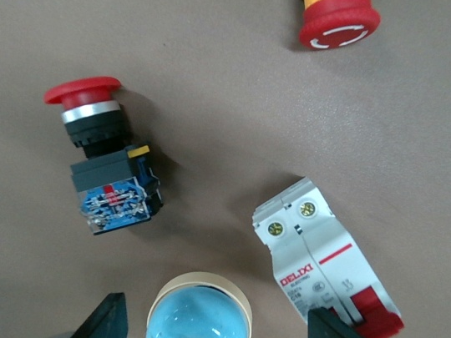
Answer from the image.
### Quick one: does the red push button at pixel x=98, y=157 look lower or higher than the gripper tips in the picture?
The red push button at pixel x=98, y=157 is higher in the picture.

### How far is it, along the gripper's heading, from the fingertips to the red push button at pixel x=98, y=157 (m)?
It's 0.008 meters.

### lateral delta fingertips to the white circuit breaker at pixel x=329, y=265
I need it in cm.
Estimate: 4.5 centimeters right.

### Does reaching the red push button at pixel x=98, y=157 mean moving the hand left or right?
Left, I think.

